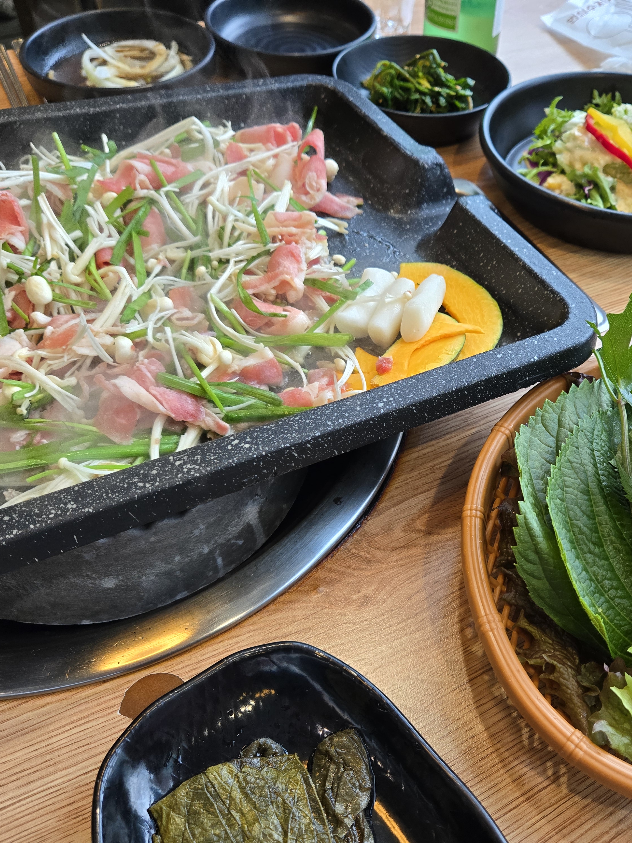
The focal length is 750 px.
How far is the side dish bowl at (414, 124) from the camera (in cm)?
57.8
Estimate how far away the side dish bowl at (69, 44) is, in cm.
58.0
